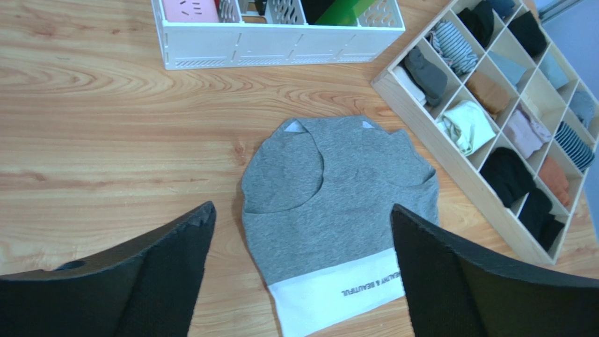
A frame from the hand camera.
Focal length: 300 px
forward end effector travel left to the garment at column 464, row 124	11.8 inches
forward reach from fingertips to the grey cloth at column 331, row 171	8.0 inches
the garment at column 464, row 124 horizontal side vs hand	right
lateral correction for the grey cloth at column 331, row 171	right
